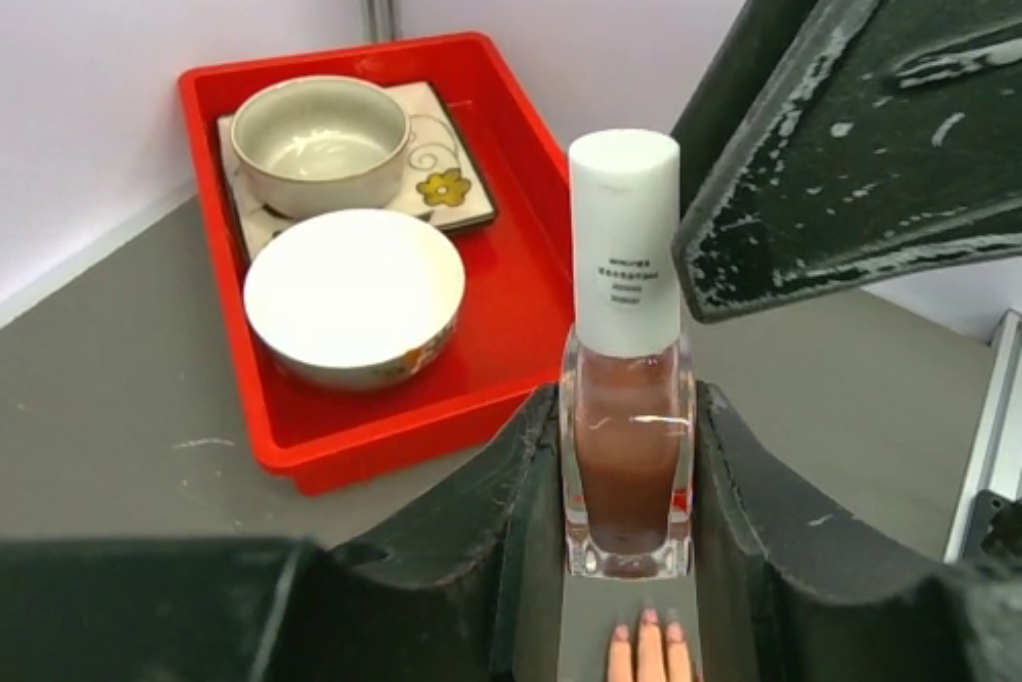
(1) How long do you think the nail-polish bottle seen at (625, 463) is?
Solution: 70 mm.
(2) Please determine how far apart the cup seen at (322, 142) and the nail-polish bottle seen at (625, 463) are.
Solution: 695 mm.
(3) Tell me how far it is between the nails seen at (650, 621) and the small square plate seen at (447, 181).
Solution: 425 mm.
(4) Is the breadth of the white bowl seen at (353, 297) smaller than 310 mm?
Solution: Yes.
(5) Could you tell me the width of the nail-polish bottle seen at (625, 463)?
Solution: 19 mm.
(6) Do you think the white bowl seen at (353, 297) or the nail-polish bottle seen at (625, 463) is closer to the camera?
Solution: The nail-polish bottle.
